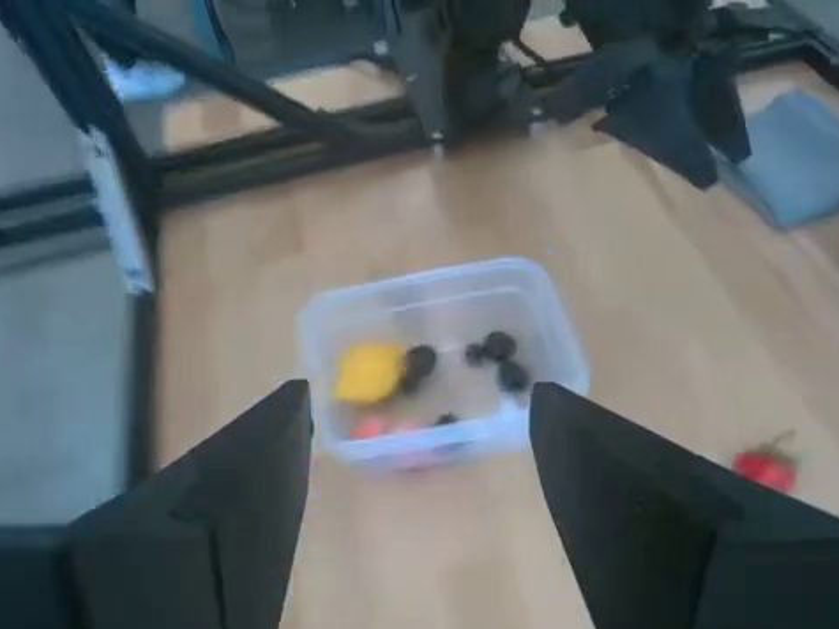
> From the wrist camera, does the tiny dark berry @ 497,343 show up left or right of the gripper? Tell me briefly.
Pretty sure it's right.
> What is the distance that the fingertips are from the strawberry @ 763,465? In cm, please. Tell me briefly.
Roughly 35.8 cm.
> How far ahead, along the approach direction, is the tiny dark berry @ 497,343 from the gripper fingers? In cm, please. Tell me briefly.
The tiny dark berry @ 497,343 is 32.3 cm ahead.
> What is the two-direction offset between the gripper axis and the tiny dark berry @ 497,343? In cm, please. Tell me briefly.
It's 8.4 cm right and 12.1 cm down.
